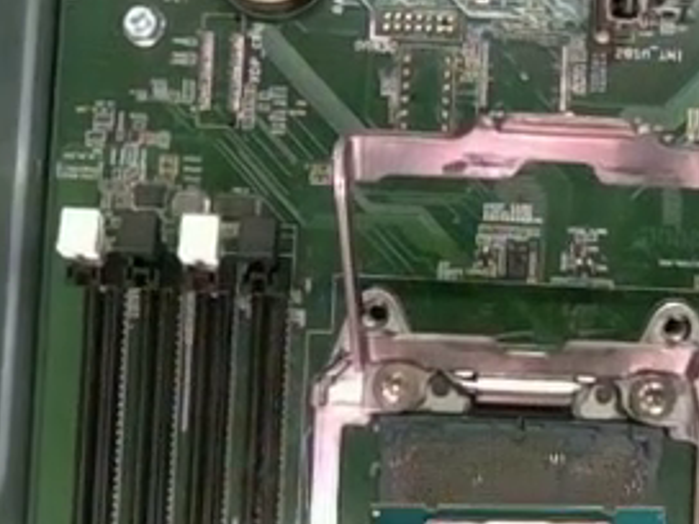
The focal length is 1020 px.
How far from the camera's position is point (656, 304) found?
187mm

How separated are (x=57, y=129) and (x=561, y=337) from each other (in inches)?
4.04

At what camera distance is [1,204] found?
18.7 cm

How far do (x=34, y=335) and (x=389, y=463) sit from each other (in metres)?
0.073

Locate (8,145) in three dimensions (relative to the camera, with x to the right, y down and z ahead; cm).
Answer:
(-6.0, -2.1, 18.9)

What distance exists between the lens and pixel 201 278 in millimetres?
184

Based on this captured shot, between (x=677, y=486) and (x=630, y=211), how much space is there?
5.2cm

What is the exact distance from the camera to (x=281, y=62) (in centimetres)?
19.4

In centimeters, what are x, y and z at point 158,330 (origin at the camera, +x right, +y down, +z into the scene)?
(-3.4, 1.2, 19.2)

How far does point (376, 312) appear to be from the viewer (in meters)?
0.195

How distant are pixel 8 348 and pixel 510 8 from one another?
111 mm

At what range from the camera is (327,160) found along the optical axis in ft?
0.634

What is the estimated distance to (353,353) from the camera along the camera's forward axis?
179 mm

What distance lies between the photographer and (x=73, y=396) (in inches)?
7.66

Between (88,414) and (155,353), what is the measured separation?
0.65 inches

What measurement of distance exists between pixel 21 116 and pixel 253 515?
84 mm

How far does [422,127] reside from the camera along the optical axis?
0.191 meters

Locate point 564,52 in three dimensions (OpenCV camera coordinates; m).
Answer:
(0.041, -0.040, 0.189)
